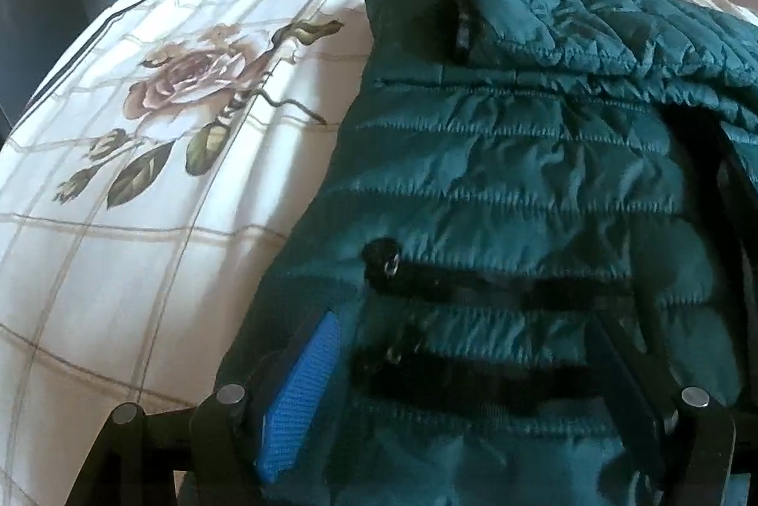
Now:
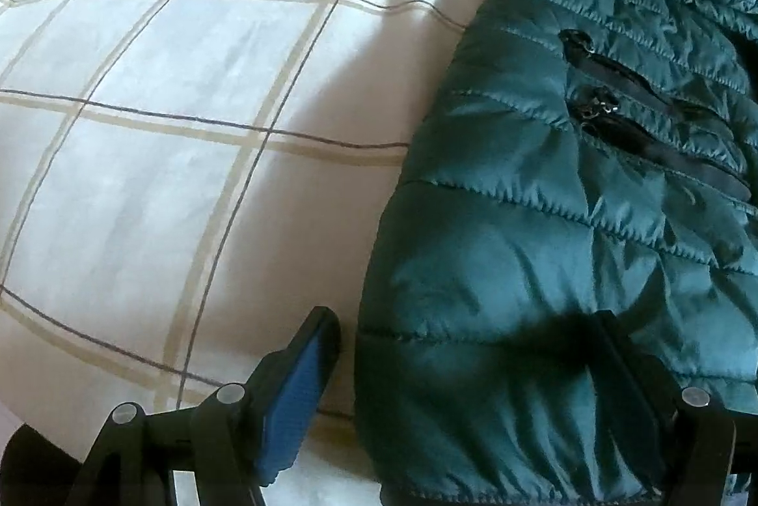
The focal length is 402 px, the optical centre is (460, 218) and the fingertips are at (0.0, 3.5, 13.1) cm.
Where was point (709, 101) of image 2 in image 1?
[599, 260]
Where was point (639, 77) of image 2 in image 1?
[474, 275]
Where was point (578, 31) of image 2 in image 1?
[386, 239]
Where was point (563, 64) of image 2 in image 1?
[356, 302]
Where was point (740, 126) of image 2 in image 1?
[646, 284]
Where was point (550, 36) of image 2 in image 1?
[347, 262]
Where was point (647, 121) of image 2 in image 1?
[476, 341]
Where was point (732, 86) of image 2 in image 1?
[650, 209]
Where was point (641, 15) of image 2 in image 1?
[504, 159]
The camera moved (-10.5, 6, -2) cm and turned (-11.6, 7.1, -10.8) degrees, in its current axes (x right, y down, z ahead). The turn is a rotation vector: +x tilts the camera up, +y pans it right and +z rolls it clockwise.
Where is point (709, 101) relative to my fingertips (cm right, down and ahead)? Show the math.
Same point in image 1: (599, 260)
Lens distortion: too large to triangulate
Depth by eye ~ 19.1 cm
Right of the camera ~ 14.3 cm
Down from the camera ~ -6.7 cm
Offset = (right, down, depth) - fingertips = (14.3, -6.7, 19.1) - (0.0, 3.5, 13.1) = (14.3, -10.2, 6.0) cm
Would closing now pinch that exact spot? no
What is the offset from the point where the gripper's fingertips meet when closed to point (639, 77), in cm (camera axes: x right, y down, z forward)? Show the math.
Same point in image 1: (474, 275)
Lens distortion: too large to triangulate
Depth by eye ~ 17.8 cm
Right of the camera ~ 9.0 cm
Down from the camera ~ -7.0 cm
Offset = (right, down, depth) - fingertips = (9.0, -7.0, 17.8) - (0.0, 3.5, 13.1) = (9.0, -10.5, 4.7) cm
Would closing now pinch that exact spot? no
